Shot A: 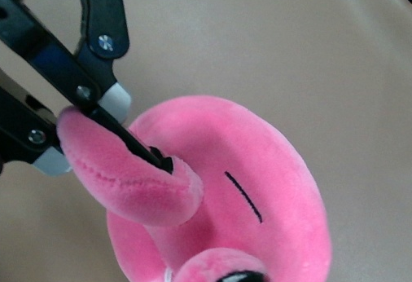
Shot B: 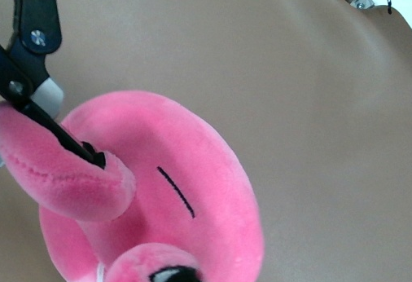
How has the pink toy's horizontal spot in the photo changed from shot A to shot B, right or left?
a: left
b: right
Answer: a
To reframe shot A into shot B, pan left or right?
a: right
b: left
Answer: a
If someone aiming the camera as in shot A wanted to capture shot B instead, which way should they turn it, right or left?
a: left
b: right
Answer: b
